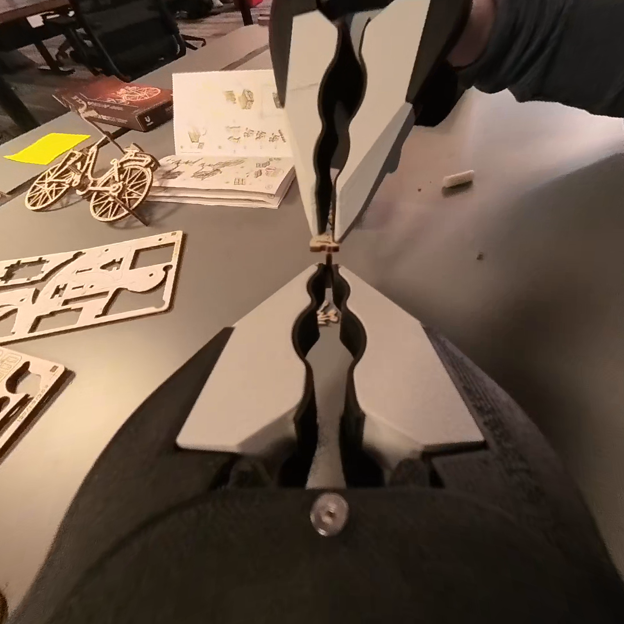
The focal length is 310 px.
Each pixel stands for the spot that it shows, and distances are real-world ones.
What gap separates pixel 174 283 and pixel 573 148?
1.268ft

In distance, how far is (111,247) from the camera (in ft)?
0.95

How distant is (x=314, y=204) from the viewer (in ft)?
0.48

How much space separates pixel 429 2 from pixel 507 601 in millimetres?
178

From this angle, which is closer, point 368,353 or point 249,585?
point 249,585

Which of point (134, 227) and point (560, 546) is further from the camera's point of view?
point (134, 227)

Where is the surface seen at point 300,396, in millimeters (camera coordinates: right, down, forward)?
(-2, 20, 75)

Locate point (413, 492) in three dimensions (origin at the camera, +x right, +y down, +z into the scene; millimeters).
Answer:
(17, 31, 54)

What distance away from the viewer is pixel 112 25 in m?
1.62

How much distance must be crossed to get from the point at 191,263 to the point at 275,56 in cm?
16.5

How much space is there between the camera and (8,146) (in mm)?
477

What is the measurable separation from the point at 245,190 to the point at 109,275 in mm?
134

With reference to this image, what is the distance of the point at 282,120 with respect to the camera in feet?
1.10

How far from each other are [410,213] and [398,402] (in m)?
0.23

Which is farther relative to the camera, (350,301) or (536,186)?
(536,186)

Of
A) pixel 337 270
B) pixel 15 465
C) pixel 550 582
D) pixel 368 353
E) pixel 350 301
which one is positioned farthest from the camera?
pixel 15 465

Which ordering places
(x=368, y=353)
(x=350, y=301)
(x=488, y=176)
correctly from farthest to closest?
(x=488, y=176), (x=350, y=301), (x=368, y=353)

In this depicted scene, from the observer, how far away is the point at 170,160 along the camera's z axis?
359mm

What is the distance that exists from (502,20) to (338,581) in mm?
251

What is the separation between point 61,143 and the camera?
457mm

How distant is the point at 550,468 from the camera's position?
0.193 feet

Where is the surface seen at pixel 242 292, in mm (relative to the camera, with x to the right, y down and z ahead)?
(-51, -16, 239)

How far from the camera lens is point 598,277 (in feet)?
0.65
